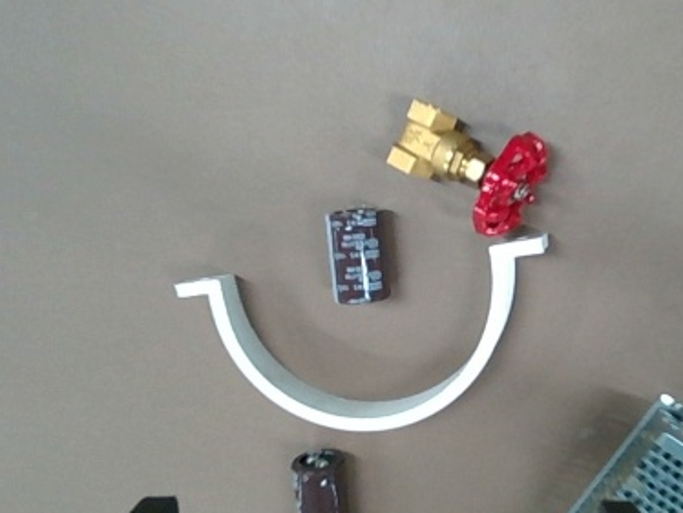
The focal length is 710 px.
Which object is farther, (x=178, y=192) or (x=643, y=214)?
(x=178, y=192)

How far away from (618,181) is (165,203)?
0.809ft

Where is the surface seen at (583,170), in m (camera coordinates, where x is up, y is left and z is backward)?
(0.042, -0.119, -0.337)

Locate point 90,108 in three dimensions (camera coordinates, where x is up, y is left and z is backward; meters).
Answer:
(0.083, 0.139, -0.419)

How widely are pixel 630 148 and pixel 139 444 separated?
333 millimetres

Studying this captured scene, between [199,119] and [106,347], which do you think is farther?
[106,347]

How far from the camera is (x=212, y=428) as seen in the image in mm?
430

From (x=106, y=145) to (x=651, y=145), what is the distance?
0.295m

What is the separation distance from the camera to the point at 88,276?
43.9cm

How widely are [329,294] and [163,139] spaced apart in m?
0.126

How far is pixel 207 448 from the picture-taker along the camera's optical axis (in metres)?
0.433

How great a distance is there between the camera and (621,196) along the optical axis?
332mm

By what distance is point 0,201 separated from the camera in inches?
17.69

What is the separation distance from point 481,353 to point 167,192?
0.648 feet

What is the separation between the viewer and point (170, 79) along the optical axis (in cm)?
40.0

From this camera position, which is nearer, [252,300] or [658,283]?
[658,283]

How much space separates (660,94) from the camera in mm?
319

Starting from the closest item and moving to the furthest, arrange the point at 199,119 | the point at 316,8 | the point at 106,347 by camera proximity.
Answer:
1. the point at 316,8
2. the point at 199,119
3. the point at 106,347

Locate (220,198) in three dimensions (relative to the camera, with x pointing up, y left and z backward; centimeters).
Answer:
(3.2, 6.6, -40.3)

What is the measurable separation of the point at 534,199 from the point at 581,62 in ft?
0.227

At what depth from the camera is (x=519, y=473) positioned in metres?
0.373

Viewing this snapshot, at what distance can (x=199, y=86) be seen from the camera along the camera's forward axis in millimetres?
396

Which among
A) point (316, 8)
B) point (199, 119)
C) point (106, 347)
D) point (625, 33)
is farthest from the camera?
point (106, 347)
